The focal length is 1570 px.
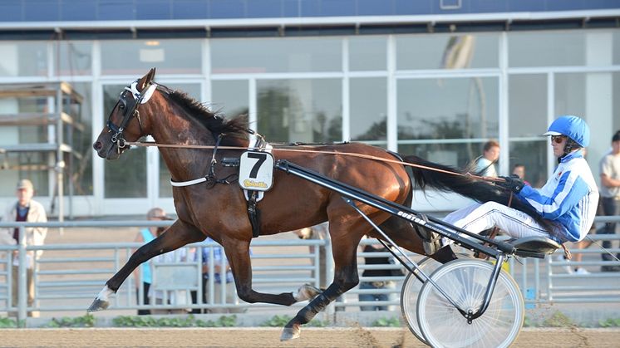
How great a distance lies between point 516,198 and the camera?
11.0 meters

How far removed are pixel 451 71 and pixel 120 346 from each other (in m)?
14.2

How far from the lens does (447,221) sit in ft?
35.6

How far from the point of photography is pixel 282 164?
10.9 m

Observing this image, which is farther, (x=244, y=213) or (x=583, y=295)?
(x=583, y=295)

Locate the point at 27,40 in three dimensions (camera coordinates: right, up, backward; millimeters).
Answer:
(-4564, 2158, -25328)

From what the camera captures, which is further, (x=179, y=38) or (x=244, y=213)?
(x=179, y=38)

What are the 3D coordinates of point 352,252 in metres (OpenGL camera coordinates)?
(0.31, -0.56, -11.22)

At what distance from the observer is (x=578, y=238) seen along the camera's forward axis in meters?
10.7

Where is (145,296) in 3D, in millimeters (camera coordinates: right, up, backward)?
(-1595, -1181, -15180)

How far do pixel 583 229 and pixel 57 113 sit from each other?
15.6 metres

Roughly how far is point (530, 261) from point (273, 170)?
6246mm

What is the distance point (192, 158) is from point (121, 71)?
14.7 metres

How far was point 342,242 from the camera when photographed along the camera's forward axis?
436 inches

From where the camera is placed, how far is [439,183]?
11.9 metres

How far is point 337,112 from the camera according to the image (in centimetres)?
2598

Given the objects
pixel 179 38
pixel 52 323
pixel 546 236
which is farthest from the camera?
pixel 179 38

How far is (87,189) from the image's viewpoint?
25.8 m

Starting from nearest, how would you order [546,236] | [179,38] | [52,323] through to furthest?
[546,236] → [52,323] → [179,38]

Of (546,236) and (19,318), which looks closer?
(546,236)

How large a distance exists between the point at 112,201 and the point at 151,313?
10.8 metres

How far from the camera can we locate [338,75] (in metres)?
25.9

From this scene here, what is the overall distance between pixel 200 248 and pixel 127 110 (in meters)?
3.78
